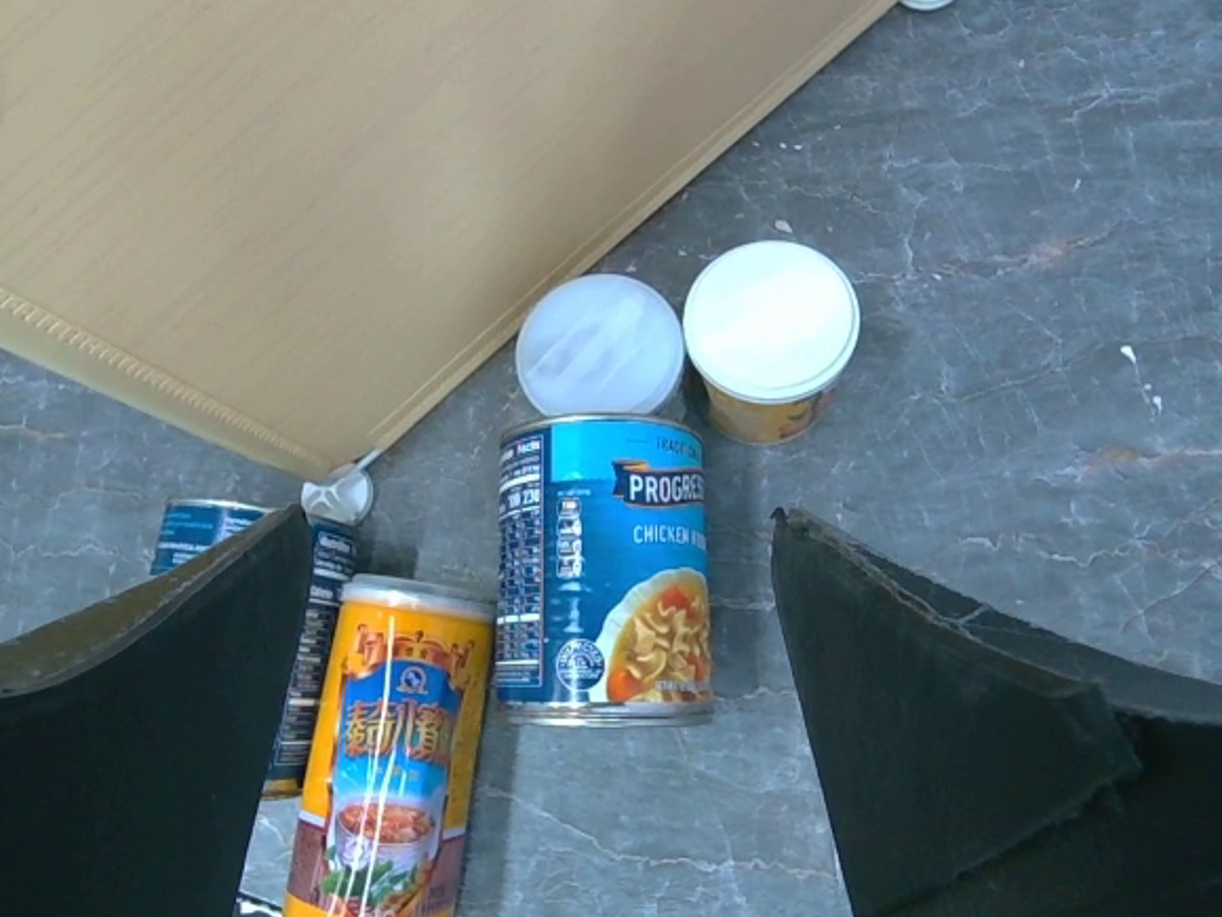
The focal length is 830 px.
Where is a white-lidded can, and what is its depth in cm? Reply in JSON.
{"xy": [770, 313], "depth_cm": 31.6}
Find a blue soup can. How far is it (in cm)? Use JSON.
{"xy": [601, 608], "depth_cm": 28.7}
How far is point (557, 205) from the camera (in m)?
0.344
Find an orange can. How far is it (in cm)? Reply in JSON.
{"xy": [376, 861], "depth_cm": 29.7}
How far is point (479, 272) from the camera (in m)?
0.343
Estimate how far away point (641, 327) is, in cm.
32.9
